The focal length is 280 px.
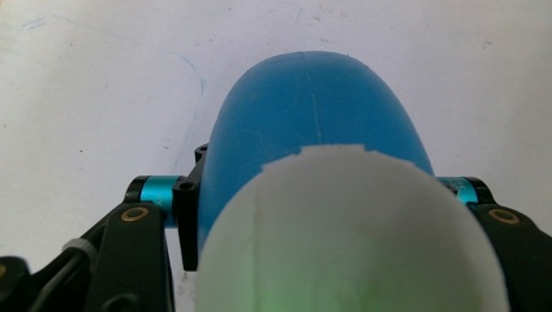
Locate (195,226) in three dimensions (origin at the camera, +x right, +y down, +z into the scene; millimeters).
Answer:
(-28, 25, 99)

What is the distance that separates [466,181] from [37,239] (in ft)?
0.964

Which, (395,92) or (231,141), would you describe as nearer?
(231,141)

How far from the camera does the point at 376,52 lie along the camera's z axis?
0.229 metres

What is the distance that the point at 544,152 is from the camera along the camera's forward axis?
0.215 meters

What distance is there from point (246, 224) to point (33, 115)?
0.878ft

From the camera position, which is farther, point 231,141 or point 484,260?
point 231,141

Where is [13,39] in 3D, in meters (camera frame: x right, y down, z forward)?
(-0.229, -0.102, 0.246)

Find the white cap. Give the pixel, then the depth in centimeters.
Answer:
[352, 234], 6.1 centimeters

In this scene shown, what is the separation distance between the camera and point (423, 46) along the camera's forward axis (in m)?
0.228

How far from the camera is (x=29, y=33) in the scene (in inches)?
9.67

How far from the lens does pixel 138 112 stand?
232 millimetres

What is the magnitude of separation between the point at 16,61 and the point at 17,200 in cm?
12.0

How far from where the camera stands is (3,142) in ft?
0.770

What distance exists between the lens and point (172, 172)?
0.738 ft

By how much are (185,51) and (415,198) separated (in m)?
0.225

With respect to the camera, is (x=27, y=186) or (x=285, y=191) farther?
(x=27, y=186)

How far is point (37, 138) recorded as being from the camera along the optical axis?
23.4cm
